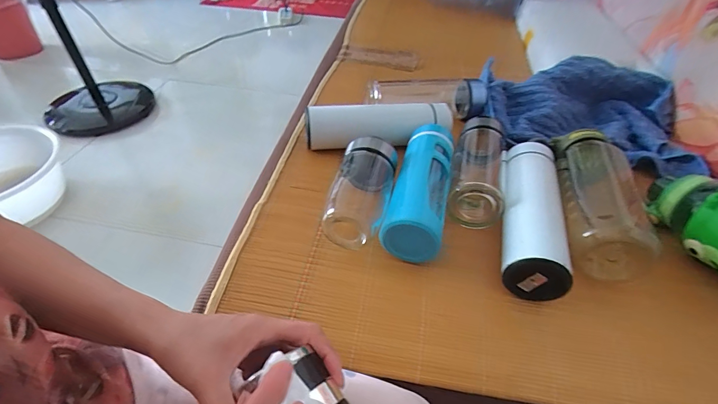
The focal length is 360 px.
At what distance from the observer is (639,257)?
354 mm

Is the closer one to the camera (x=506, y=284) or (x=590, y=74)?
(x=506, y=284)

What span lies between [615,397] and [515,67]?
3.263ft

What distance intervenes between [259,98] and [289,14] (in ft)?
2.23

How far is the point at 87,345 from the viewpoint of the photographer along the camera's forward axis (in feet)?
1.12

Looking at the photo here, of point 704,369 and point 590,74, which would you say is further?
point 590,74

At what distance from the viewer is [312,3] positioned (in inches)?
88.01

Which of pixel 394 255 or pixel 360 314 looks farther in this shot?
pixel 394 255

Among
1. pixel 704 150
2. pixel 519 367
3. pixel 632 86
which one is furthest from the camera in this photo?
pixel 632 86

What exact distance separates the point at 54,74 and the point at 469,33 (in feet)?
5.95

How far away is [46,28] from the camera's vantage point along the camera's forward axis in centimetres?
155.6

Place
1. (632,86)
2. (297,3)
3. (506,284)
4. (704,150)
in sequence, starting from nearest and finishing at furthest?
(506,284), (704,150), (632,86), (297,3)

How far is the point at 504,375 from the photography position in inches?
13.38

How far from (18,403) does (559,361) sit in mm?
427

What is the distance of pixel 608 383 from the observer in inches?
13.27

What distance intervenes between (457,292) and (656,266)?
22.8cm

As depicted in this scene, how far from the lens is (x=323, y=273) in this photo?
1.309 ft

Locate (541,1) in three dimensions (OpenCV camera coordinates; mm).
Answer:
(444, -487, 880)

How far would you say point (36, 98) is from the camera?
1.67m

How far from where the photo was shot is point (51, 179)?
1.03m

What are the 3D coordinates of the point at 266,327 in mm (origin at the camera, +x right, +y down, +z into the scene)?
(-70, 94, 271)

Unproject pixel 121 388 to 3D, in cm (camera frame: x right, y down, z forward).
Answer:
(-21.5, 16.9, 32.8)

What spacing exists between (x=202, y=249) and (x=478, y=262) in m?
0.75
